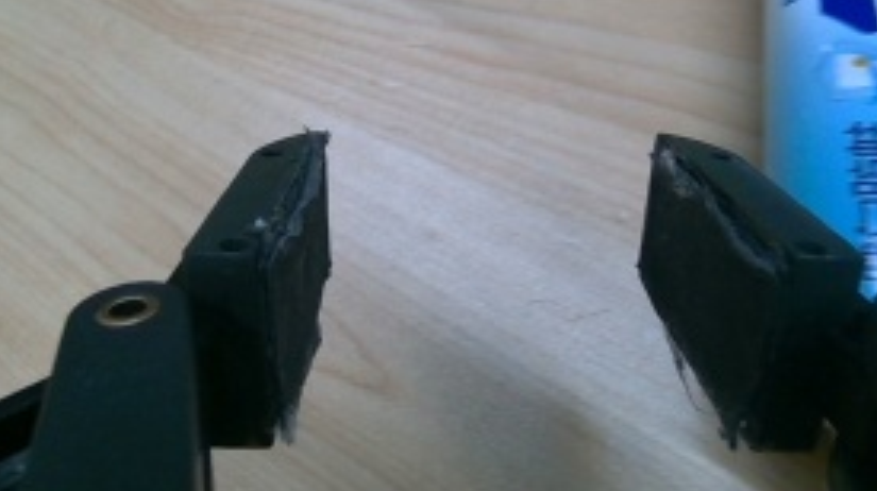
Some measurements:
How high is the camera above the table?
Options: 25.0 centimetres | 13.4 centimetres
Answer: 13.4 centimetres
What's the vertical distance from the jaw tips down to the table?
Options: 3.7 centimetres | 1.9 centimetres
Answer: 3.7 centimetres
